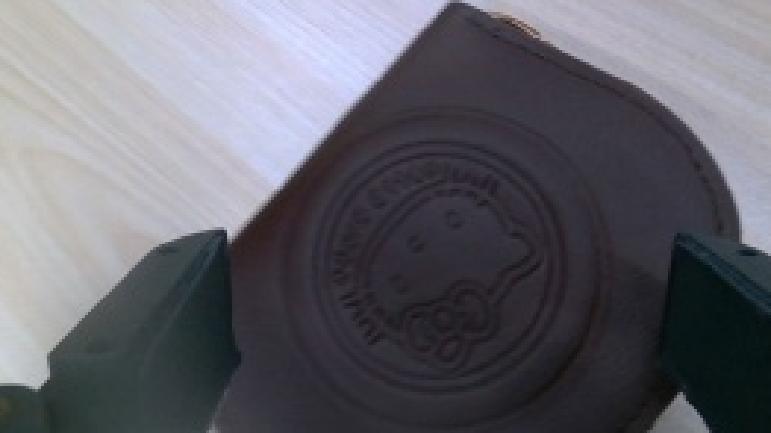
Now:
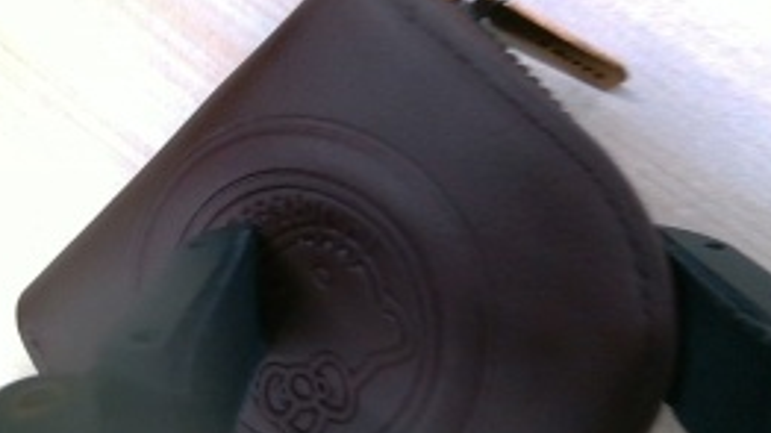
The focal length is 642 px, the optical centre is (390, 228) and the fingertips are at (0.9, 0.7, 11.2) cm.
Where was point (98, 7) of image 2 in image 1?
[233, 69]
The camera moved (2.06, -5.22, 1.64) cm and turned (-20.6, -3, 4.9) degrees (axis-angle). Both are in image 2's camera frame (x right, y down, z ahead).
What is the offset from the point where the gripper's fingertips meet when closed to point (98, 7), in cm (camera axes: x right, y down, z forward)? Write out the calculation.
Match in image 1: (233, 69)
Lens distortion: small
Corrected for the turn = (233, 69) rotated by (20.6, 3, -4.9) degrees = (219, -192)
Disparity in y = -192 - 7 = -199 px
Pixels from centre = -192 - 228 = -420 px
Depth = (focal length * move down - pixels from centre * move ahead) / disparity = (642 * (-5.22) - (-420) * 1.64) / (-199) = (-3351.24 - (-688.8)) / (-199) = -2662.44 / (-199) = 13.4 cm
Right of the camera = (x - centre x) * depth / focal length = (98 - 390) * 13.4 / 642 = -6.1 cm
Down from the camera = (y - centre y) * depth / focal length = (7 - 228) * 13.4 / 642 = -4.6 cm
Offset = (right, down, depth) - fingertips = (-6.1, -4.6, 13.4) - (0.9, 0.7, 11.2) = (-7.0, -5.3, 2.2) cm
If I closed now, would that point be between the fingertips? no
